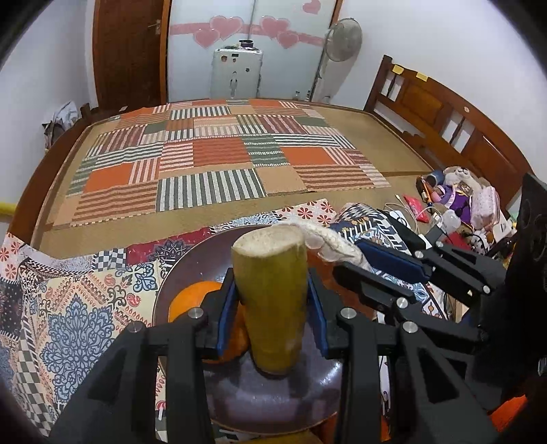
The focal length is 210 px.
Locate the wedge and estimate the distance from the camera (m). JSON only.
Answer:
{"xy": [332, 243], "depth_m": 0.130}

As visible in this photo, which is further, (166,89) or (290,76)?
(290,76)

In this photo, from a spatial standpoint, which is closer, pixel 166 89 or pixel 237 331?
pixel 237 331

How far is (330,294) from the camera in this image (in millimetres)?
92

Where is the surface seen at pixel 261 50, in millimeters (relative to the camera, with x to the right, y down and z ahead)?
(-115, -1531, 1431)

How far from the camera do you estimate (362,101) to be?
1.44 metres

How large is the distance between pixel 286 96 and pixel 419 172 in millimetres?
1554

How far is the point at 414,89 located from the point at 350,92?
0.70 metres

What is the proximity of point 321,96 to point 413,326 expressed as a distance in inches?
87.22

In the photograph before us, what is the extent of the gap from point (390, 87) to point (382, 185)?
1.02 metres

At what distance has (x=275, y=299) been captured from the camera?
0.09 meters

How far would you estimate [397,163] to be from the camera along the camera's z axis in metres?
0.88

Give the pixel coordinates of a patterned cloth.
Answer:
(68, 307)

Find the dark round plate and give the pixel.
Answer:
[274, 406]

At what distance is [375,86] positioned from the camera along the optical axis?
4.004ft

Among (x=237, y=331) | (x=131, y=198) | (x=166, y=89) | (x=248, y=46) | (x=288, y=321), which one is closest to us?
(x=288, y=321)

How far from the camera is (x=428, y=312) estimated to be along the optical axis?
199 millimetres

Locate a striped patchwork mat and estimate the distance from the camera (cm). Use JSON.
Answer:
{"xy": [219, 164], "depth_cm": 61.6}

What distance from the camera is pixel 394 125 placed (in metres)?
1.22

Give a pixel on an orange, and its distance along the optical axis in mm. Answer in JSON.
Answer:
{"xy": [195, 297], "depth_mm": 130}

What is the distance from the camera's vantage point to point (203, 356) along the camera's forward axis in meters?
0.07

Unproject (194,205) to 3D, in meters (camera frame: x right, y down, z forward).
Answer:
(-0.201, -0.039, 0.499)
